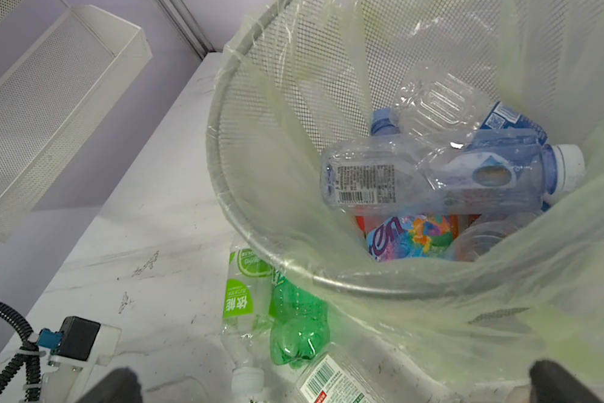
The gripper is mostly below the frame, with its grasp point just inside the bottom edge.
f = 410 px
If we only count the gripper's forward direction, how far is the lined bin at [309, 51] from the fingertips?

approximately 27.1 cm

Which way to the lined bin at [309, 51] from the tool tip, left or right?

left

